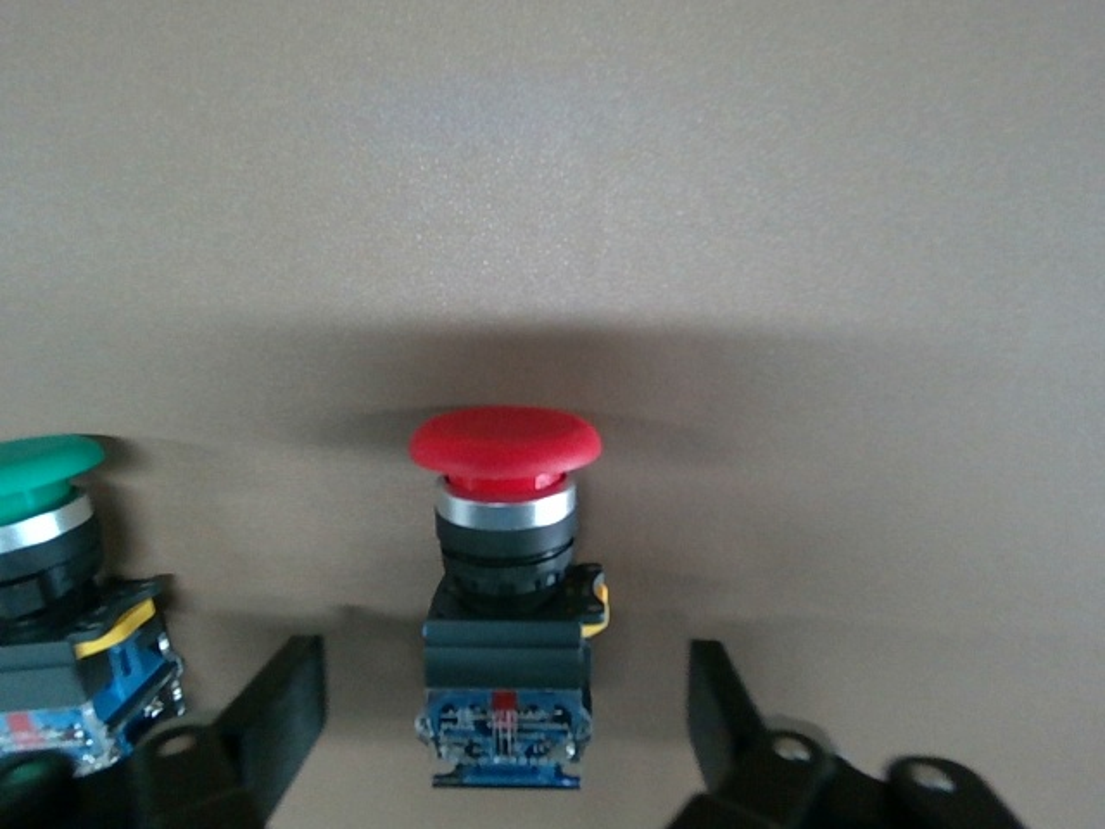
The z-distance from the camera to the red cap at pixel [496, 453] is 13.0 centimeters.
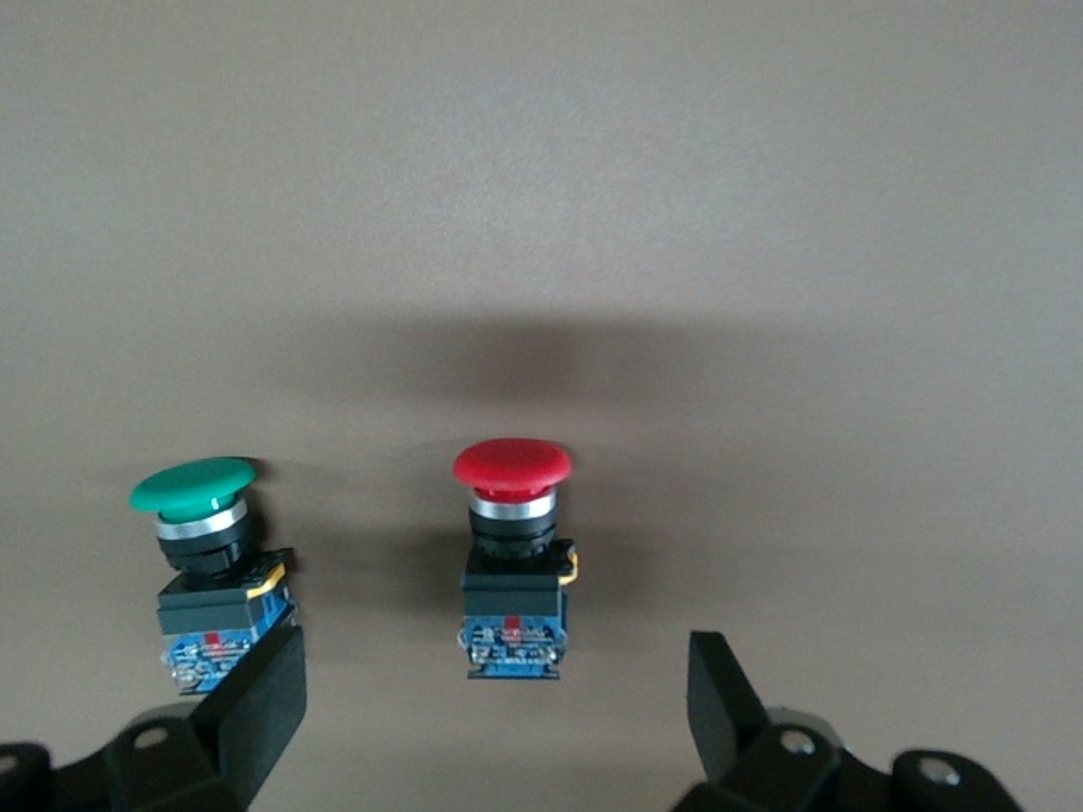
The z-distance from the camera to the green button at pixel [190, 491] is 21.2 centimeters.
